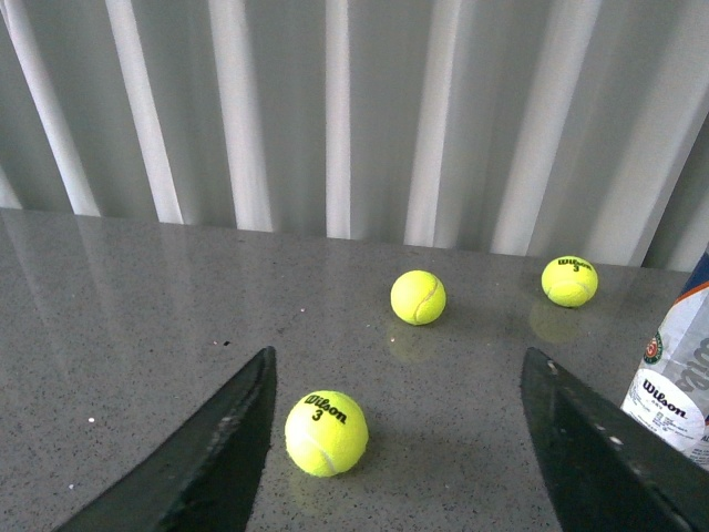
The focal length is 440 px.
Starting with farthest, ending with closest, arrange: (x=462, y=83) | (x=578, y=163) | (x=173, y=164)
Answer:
(x=173, y=164)
(x=578, y=163)
(x=462, y=83)

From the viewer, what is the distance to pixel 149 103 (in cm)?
65.5

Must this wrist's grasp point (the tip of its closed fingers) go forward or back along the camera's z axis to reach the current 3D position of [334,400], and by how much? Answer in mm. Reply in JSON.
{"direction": "forward", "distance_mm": 259}

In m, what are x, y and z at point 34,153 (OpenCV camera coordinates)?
(-0.562, -0.210, 0.772)

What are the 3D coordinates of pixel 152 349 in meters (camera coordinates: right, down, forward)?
(-0.226, 0.086, 0.494)

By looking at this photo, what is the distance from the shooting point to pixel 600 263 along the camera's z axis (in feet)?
2.360

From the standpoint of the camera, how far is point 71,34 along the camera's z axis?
0.643 meters

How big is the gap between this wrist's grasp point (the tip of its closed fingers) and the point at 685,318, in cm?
31.9

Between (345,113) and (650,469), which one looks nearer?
(650,469)

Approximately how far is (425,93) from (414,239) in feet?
0.758

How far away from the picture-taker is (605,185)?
2.171ft

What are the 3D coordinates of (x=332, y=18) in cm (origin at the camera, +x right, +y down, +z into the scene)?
(-2.7, -32.9, 56.9)

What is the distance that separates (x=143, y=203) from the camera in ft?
2.609

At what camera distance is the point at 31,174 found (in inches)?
31.38

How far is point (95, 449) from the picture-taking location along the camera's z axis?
0.383 m

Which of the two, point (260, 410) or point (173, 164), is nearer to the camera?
point (260, 410)

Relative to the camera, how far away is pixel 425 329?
1.790 ft

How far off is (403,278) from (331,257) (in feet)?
0.588

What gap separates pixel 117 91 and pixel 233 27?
22.6 cm

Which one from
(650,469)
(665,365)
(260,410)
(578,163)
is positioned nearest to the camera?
(650,469)

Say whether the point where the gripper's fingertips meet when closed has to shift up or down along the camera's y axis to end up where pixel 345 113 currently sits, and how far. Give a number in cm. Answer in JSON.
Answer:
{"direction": "up", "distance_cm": 24.9}

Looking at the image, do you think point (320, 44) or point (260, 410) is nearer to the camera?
point (260, 410)

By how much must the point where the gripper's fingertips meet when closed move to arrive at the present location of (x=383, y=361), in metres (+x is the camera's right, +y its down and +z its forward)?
(0.024, 0.078, 0.392)

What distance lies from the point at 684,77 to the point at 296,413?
618 mm

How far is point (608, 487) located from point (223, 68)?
2.222ft

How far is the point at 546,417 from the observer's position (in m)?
0.087

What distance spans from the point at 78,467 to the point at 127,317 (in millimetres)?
210
